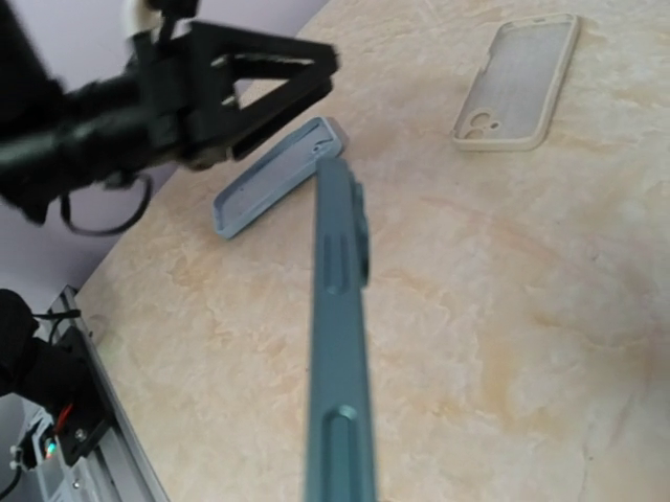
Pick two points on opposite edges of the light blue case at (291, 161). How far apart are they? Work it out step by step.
Physical span ≈ 15.8 cm
Edges: (215, 222), (337, 125)
Apparent span = sqrt((337 - 215)^2 + (222 - 125)^2) = 156 px
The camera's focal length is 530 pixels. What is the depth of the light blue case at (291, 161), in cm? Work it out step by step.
Depth = focal length * physical span / apparent span = 530 * 15.8 / 156 = 53.7 cm
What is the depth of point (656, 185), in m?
0.286
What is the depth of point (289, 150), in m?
0.545
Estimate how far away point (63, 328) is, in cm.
62.5
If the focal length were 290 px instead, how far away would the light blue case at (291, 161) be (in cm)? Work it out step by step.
Depth = focal length * physical span / apparent span = 290 * 15.8 / 156 = 29.4 cm
